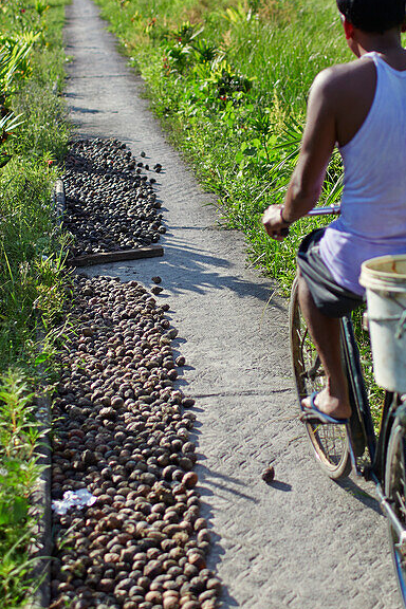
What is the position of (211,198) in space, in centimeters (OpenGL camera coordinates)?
(8, 99, -727)

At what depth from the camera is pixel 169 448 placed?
3631mm

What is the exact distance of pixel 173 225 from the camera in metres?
6.60

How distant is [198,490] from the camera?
134 inches

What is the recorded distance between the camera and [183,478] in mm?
3427

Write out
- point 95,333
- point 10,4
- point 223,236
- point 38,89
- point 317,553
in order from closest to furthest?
point 317,553 < point 95,333 < point 223,236 < point 38,89 < point 10,4

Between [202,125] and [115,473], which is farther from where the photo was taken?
[202,125]

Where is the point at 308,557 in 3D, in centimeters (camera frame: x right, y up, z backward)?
(40, -94, -300)

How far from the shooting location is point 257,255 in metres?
5.84

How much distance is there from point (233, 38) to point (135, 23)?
640 cm

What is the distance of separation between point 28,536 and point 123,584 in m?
0.38

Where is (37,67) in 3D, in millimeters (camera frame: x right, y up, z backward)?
(-2425, 3481, -11366)

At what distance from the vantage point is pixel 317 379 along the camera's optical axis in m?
3.67

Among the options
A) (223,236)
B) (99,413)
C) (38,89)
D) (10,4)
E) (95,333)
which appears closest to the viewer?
(99,413)

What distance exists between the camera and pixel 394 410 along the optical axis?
2585mm

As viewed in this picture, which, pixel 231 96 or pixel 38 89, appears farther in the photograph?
pixel 38 89

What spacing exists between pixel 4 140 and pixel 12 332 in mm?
2058

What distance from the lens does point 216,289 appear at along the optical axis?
5402mm

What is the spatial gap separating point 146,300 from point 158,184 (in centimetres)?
264

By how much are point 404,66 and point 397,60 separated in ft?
0.09

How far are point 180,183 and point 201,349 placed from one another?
3391 mm

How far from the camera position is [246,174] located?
6.77 m

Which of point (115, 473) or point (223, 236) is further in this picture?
point (223, 236)
